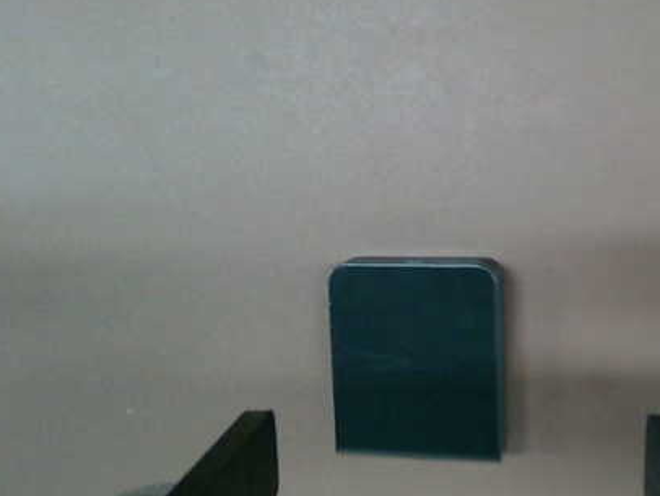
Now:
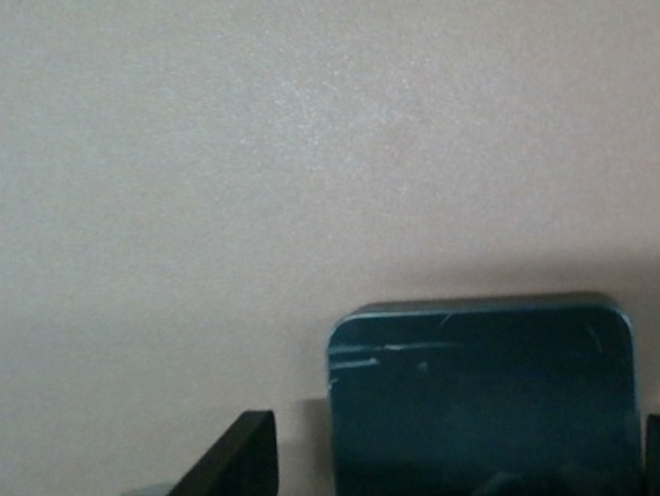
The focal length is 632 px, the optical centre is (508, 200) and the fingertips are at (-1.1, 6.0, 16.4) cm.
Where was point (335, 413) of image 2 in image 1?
[333, 340]
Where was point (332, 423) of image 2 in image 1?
[331, 347]
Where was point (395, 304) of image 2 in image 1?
[385, 258]
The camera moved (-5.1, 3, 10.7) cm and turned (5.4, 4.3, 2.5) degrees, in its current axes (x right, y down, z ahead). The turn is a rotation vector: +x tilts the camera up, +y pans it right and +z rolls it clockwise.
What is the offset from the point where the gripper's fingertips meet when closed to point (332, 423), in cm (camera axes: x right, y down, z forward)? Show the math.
Same point in image 1: (331, 347)
Lens distortion: small
With the camera's turn undone = (331, 347) rotated by (-5.4, -4.3, -2.5) degrees = (281, 425)
Disparity in x = 281 − 332 = -51 px
Pixels from centre = 281 − 508 = -227 px
Depth = (focal length × move right − pixels from centre × move ahead) / disparity = (632 × (-5.1) − (-227) × 10.7) / (-51) = (-3223.2 − (-2428.9)) / (-51) = -794.3 / (-51) = 15.6 cm
Right of the camera = (x − centre x) × depth / focal length = (332 − 508) × 15.6 / 632 = -4.3 cm
Down from the camera = (y − centre y) × depth / focal length = (423 − 200) × 15.6 / 632 = 5.5 cm
Offset = (right, down, depth) − fingertips = (-4.3, 5.5, 15.6) − (-1.1, 6.0, 16.4) = (-3.2, -0.5, -0.8) cm
Would the fingertips close on that exact spot? maybe
